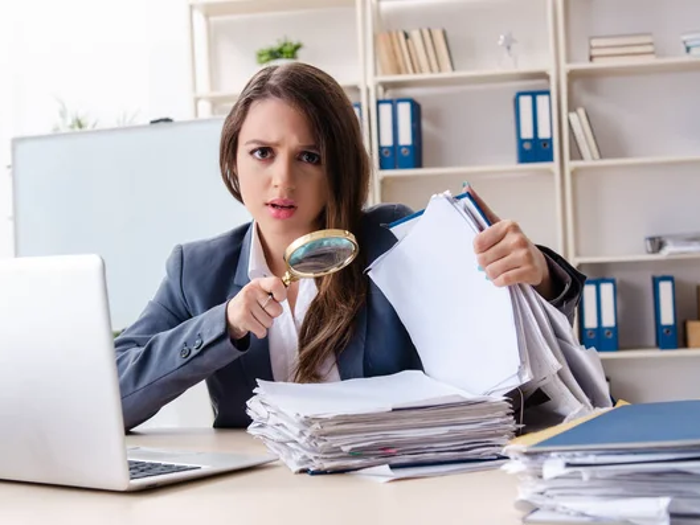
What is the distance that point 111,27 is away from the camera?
4.84 metres

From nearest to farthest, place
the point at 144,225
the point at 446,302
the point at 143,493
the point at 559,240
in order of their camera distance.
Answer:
the point at 143,493, the point at 446,302, the point at 144,225, the point at 559,240

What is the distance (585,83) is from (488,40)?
1.56 ft

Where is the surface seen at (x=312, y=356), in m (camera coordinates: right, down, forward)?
(-0.06, 0.15, 1.58)

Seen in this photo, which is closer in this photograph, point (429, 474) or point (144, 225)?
point (429, 474)

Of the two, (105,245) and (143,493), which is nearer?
(143,493)

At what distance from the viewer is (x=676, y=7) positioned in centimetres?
451

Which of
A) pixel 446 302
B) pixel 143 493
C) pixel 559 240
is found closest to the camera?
pixel 143 493

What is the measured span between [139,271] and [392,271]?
128 cm

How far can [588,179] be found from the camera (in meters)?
4.59

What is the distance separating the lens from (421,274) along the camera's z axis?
133 centimetres

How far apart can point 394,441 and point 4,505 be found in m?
0.41

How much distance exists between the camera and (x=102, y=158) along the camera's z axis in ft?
8.34

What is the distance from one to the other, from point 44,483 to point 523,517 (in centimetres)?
55

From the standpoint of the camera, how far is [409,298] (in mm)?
1376

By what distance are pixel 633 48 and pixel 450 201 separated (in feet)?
11.2

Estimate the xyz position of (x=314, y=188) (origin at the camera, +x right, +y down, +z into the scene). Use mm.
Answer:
(-57, -119, 1627)

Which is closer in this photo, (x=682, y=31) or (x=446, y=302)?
(x=446, y=302)

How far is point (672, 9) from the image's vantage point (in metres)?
4.51

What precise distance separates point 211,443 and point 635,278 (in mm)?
3444

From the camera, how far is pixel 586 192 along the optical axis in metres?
4.59

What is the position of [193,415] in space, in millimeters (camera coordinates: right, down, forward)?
(-326, 321, 2122)

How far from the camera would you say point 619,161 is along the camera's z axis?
14.0ft
